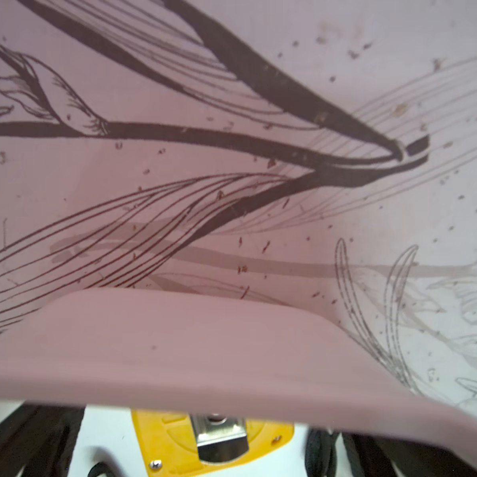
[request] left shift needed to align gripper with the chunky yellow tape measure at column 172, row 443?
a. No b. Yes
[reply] b
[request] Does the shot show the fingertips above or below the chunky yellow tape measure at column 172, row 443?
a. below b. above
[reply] b
